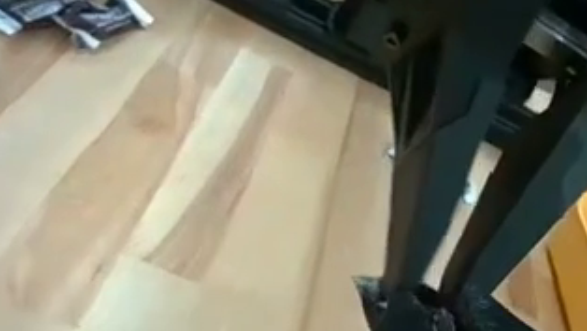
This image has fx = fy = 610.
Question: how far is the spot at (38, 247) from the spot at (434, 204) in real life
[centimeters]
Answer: 23 centimetres

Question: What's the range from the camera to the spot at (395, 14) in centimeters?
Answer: 15 centimetres

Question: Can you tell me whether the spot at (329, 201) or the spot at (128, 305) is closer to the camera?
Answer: the spot at (128, 305)

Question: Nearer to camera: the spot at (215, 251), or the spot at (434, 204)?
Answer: the spot at (434, 204)

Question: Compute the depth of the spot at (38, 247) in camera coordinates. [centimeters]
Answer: 30 centimetres

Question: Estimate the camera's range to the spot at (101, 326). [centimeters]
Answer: 28 centimetres

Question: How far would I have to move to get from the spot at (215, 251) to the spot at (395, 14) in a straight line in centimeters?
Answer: 21 centimetres

